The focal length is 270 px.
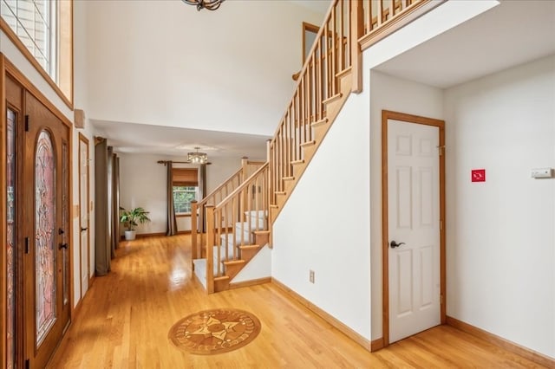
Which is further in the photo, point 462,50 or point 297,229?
point 297,229

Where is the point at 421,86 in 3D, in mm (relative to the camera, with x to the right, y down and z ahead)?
(1345, -923, 2543)

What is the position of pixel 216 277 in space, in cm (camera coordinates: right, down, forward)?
(-82, 125, 362)

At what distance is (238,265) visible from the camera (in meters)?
3.71

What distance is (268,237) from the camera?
394cm

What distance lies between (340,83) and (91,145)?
3612mm

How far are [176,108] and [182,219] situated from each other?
4.99 metres

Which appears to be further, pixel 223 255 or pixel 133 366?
pixel 223 255

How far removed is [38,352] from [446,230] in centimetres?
351

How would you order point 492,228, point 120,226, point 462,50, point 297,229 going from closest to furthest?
1. point 462,50
2. point 492,228
3. point 297,229
4. point 120,226

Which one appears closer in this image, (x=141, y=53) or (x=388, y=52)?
(x=388, y=52)

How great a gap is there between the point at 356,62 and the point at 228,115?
2.61 meters

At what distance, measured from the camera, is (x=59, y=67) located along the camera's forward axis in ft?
8.86

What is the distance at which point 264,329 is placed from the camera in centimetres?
264

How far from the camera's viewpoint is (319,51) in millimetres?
3107

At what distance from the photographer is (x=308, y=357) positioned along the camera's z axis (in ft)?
7.25

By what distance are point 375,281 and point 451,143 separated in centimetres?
154

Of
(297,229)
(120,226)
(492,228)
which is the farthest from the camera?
(120,226)

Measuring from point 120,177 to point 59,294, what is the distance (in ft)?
19.1

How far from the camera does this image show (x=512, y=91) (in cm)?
223

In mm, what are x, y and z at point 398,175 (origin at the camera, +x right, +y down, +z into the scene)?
(1080, -81, 2422)

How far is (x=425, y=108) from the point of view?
2.57 metres

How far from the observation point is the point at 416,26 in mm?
1833
